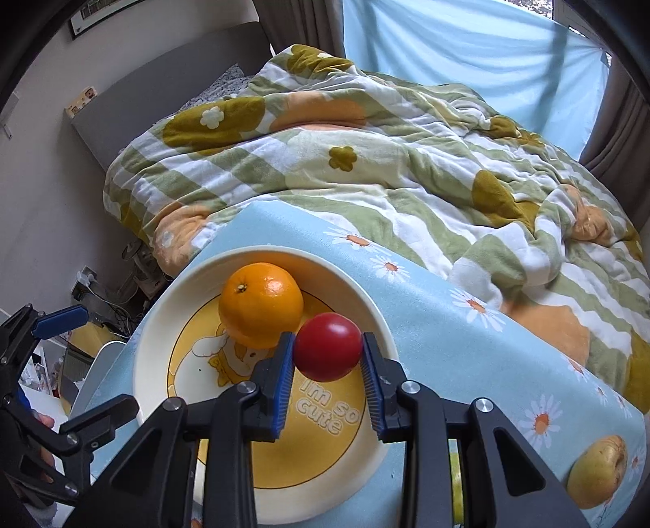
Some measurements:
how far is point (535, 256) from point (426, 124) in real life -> Approximately 0.474 metres.
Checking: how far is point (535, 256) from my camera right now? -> The depth is 0.300 metres.
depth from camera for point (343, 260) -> Somewhere near 0.213 metres.
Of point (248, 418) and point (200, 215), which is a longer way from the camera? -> The more distant is point (200, 215).
